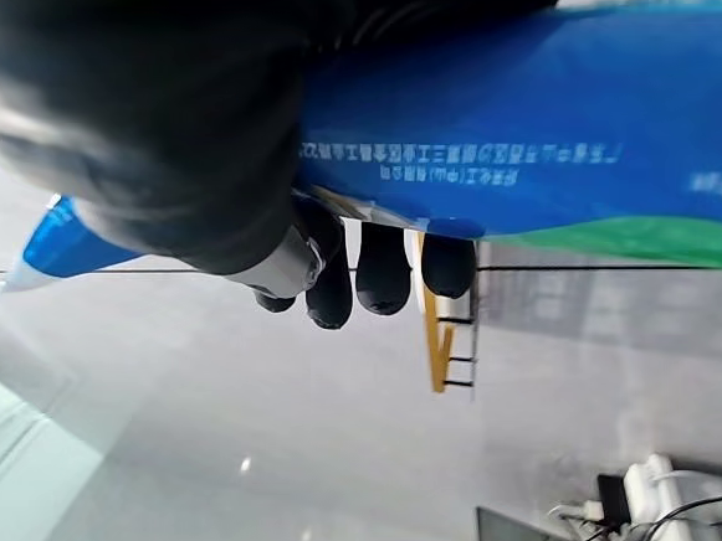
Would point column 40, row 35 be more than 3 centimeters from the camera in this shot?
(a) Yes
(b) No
a
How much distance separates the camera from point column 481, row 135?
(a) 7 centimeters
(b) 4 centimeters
a
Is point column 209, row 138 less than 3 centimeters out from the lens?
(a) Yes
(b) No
b
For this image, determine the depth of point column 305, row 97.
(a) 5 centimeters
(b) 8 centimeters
b
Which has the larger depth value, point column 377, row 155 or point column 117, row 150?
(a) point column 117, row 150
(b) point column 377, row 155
b
